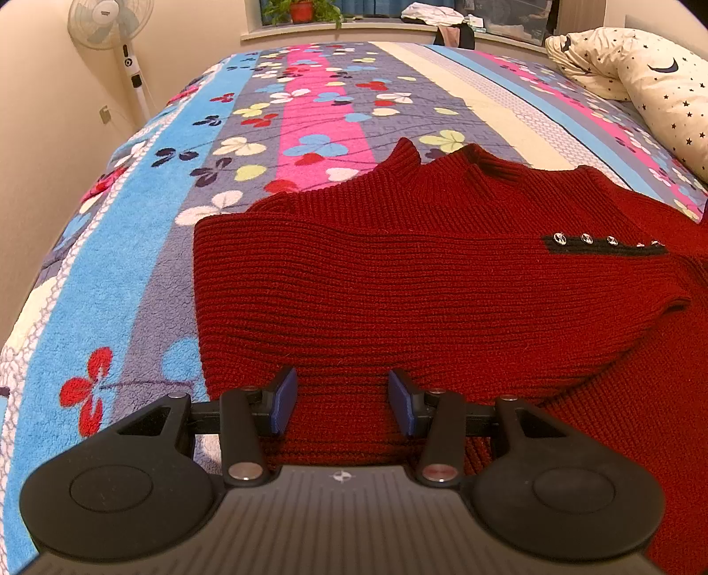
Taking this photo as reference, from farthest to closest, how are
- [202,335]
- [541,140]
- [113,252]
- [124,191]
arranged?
1. [541,140]
2. [124,191]
3. [113,252]
4. [202,335]

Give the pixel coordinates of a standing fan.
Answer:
(109, 26)

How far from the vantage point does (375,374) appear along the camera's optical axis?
16.3cm

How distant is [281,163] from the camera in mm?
360

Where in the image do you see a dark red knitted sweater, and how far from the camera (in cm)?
[420,274], 20.6 cm

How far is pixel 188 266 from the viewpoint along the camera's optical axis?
25.3cm

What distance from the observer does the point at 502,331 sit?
0.182 meters

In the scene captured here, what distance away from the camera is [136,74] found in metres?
1.153

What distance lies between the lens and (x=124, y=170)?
37.1cm

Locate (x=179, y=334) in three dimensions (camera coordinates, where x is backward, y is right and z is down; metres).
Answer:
(-0.210, -0.116, 0.027)

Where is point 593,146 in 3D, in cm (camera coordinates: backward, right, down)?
(-44.8, 47.3, -28.6)

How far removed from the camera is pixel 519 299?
0.194 m

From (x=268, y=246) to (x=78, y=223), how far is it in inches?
12.20

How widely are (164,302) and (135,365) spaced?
57 millimetres

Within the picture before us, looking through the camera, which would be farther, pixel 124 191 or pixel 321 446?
pixel 124 191

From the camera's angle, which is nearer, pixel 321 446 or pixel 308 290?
pixel 321 446

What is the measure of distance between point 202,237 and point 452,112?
47.3cm

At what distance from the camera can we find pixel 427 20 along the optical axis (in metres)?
1.353

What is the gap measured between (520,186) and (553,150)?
0.702 ft

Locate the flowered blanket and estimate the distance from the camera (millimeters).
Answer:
(132,266), 254 millimeters
